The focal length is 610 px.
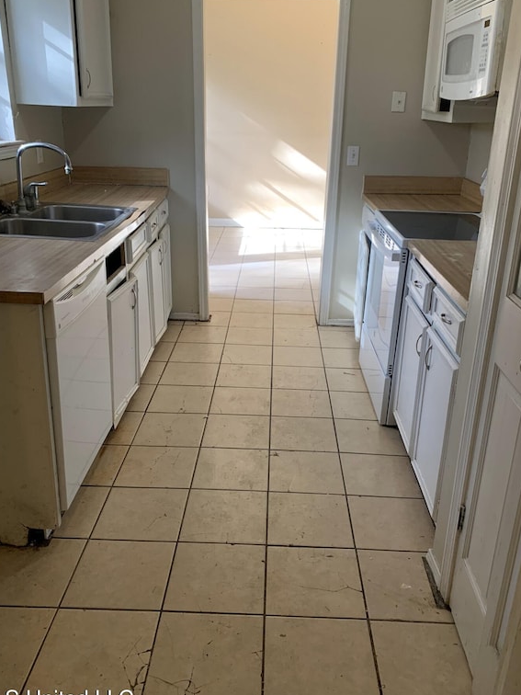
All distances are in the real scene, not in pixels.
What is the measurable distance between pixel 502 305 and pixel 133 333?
1861mm

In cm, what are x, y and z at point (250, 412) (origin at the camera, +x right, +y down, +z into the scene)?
(-5, 32, 301)

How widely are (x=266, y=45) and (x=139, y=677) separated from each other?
6.63 metres

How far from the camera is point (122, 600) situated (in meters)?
1.85

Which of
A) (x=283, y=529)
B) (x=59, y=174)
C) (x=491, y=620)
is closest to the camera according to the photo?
(x=491, y=620)

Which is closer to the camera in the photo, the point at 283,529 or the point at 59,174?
the point at 283,529

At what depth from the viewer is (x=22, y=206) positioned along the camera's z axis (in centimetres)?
288

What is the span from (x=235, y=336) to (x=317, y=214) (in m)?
3.81

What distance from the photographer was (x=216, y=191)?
286 inches

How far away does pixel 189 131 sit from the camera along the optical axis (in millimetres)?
3779

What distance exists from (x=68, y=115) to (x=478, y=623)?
11.6ft

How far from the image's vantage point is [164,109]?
12.3ft

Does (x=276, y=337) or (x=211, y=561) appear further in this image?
(x=276, y=337)

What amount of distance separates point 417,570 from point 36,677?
1.19 metres

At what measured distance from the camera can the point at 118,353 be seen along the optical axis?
2.67m

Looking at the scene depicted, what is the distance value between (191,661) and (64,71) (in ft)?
8.98

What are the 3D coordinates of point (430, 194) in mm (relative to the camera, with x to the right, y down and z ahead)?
(1081, -972, 3833)

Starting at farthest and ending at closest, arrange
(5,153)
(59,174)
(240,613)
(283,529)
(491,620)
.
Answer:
(59,174) → (5,153) → (283,529) → (240,613) → (491,620)

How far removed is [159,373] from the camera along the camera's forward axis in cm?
342

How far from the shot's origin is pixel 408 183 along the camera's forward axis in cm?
384

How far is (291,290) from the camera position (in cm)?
494

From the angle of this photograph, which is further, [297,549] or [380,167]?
[380,167]

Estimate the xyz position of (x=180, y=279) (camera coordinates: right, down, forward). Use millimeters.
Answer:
(-543, -466, 4123)
